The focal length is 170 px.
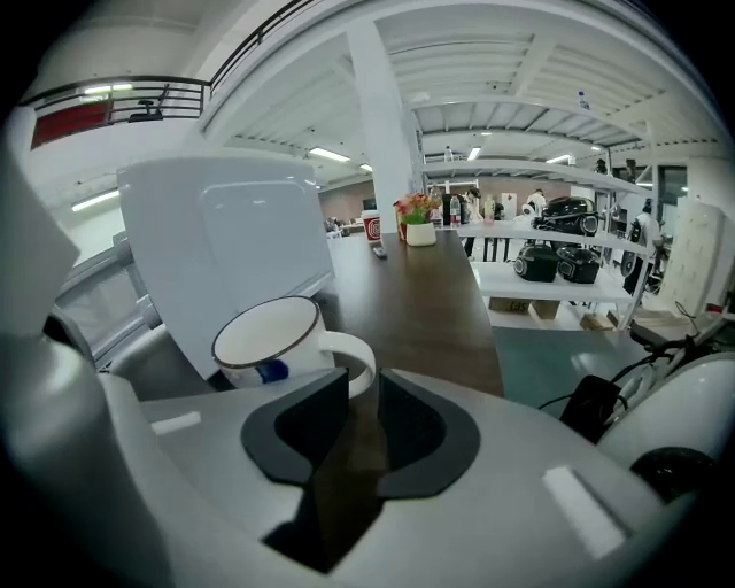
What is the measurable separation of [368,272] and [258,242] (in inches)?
10.42

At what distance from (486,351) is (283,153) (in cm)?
403.0

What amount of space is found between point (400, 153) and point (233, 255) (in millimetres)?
1041

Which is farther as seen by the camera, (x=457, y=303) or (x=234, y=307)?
(x=457, y=303)

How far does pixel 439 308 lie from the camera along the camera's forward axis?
0.239 metres

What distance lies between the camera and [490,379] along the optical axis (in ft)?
0.414

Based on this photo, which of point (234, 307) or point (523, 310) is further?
point (523, 310)

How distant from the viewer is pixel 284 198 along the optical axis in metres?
0.239

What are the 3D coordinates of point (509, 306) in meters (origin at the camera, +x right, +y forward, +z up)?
(1.322, 1.354, -0.145)

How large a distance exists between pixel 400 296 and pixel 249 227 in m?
0.247

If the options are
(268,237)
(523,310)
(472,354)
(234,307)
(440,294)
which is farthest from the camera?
(523,310)

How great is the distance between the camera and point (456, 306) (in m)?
0.237

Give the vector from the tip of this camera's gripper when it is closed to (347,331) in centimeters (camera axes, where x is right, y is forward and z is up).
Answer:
(-2.0, 11.9, -0.1)

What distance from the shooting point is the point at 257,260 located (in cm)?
20.8

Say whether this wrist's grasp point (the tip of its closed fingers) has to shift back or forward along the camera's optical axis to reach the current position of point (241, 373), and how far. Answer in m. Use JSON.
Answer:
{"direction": "back", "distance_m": 0.026}

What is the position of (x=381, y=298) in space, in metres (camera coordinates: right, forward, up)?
(0.024, 0.295, -0.013)

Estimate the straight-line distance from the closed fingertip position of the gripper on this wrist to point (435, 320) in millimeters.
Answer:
146

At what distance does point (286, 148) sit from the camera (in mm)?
2632

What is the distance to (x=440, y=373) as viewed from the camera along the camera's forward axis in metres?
0.144

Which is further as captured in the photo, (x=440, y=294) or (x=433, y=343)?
(x=440, y=294)

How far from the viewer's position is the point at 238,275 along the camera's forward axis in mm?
183

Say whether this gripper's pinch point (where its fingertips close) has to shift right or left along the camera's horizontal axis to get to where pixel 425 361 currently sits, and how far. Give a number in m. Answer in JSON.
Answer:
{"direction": "right", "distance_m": 0.065}

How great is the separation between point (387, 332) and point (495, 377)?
0.127m

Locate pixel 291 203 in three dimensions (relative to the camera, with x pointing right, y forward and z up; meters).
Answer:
(-0.125, 0.254, 0.142)

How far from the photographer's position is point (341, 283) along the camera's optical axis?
39.3cm

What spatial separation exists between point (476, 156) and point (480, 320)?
542.4cm

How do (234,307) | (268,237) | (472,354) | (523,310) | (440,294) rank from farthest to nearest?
1. (523,310)
2. (440,294)
3. (268,237)
4. (234,307)
5. (472,354)
